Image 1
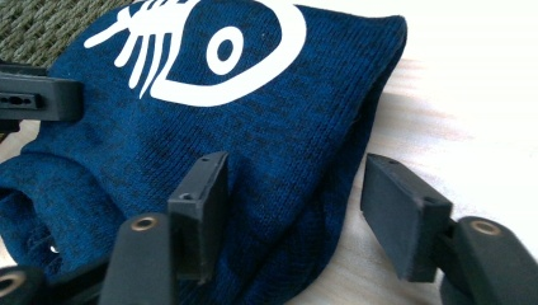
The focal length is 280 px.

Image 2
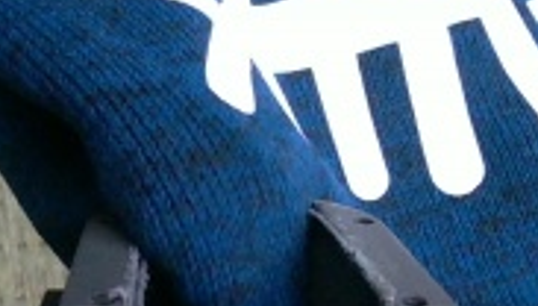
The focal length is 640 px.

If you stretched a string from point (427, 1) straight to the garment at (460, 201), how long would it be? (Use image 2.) 5 centimeters
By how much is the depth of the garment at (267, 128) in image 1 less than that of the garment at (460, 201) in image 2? 5 centimeters
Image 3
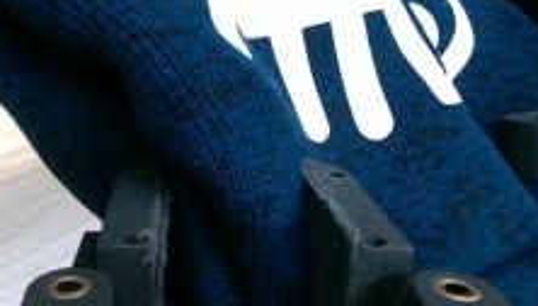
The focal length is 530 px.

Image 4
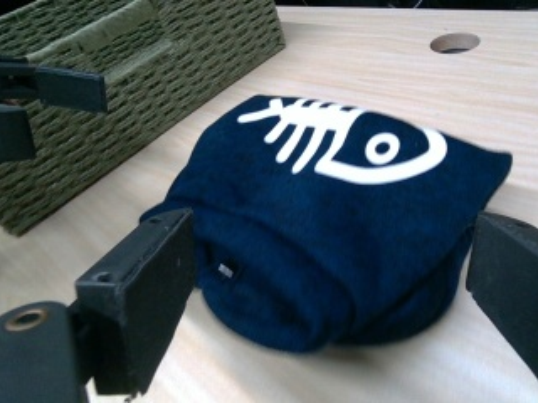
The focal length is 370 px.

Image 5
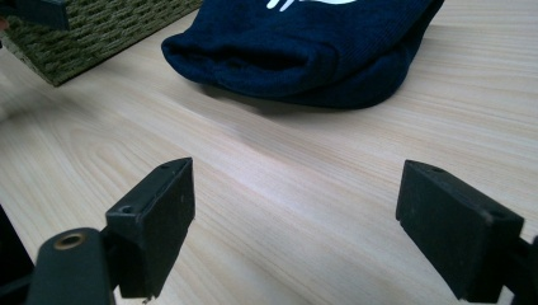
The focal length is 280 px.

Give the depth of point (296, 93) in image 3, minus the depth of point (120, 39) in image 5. -22 centimeters
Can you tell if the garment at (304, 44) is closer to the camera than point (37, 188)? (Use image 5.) yes
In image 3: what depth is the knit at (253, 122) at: 9 centimeters
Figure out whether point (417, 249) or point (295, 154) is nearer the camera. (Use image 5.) point (417, 249)
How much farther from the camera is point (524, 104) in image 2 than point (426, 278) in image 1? 9 centimeters
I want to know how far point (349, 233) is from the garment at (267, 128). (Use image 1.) 5 centimeters
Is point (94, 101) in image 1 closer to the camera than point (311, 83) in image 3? no
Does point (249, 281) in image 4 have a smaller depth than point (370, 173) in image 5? no
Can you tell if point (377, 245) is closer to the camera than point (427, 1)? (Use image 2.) yes
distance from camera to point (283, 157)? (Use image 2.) 10 centimeters
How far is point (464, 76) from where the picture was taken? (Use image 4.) 33 centimeters
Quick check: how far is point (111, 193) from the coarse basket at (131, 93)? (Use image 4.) 10 centimeters
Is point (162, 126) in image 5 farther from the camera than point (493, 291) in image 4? yes
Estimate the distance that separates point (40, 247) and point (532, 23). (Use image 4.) 53 centimeters
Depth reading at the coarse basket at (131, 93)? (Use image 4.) 37 centimeters
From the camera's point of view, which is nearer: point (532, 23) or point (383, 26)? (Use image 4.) point (532, 23)
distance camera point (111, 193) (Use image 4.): 36 centimeters
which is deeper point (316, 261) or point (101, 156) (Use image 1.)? point (101, 156)
